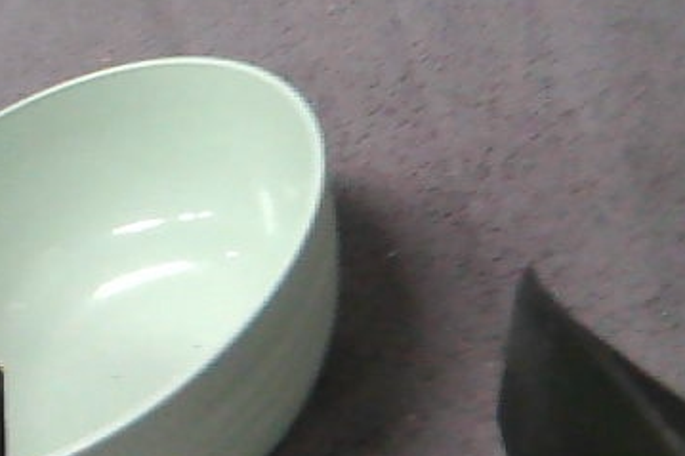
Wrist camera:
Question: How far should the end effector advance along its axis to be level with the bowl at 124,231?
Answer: 272 mm along the approach axis.

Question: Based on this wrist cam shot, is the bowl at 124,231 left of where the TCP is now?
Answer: Yes.

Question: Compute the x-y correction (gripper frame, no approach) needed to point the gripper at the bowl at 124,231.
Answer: Go 50 mm left and 118 mm down.

